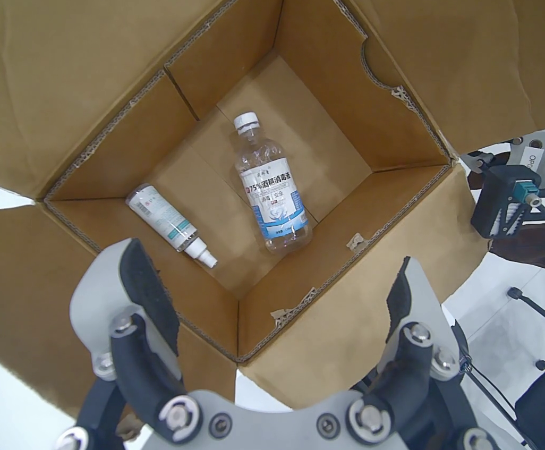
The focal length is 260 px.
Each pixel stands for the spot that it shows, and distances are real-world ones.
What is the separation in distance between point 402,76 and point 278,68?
0.620ft

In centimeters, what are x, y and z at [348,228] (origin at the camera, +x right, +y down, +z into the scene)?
(9.1, 0.4, 30.1)

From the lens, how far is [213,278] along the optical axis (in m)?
0.377

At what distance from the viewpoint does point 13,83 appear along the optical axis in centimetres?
15.9

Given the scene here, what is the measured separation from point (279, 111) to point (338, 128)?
0.290 ft

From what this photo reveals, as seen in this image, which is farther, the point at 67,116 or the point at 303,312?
the point at 303,312

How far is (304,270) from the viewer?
0.299 m

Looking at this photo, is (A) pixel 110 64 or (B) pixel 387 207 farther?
(B) pixel 387 207

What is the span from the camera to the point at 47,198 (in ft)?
0.688

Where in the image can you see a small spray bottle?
[168,225]

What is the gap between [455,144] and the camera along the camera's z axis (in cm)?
23.7

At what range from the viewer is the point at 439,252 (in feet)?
0.809

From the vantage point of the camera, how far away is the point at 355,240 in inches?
10.41

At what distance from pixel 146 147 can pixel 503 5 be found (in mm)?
325

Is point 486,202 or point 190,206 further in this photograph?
point 190,206

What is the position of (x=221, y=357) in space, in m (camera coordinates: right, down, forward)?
(-0.051, 0.130, 0.238)

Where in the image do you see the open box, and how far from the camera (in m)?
(318, 43), 0.276 m

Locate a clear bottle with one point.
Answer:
(273, 197)

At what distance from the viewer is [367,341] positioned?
232mm

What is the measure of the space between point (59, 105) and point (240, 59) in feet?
0.641
